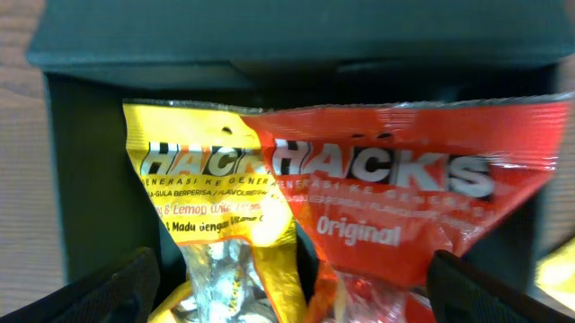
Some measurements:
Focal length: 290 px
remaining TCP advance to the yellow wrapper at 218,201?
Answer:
roughly 48 millimetres
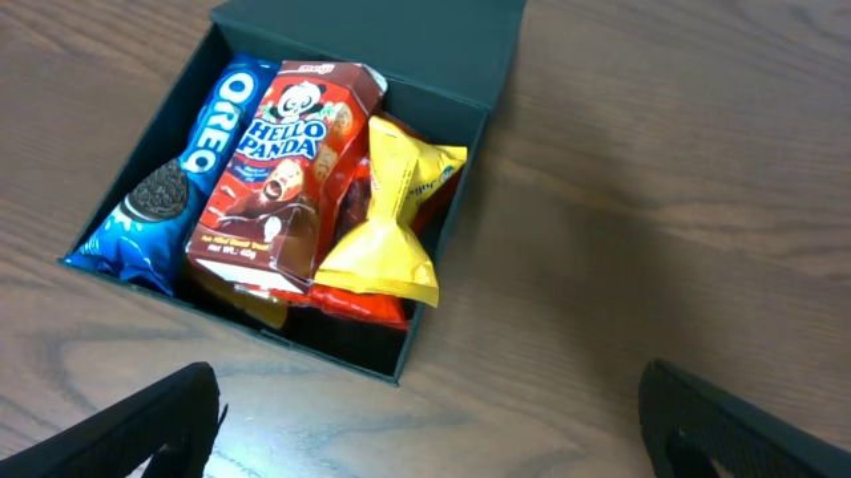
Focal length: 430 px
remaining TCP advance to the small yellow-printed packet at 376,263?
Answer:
roughly 123 millimetres
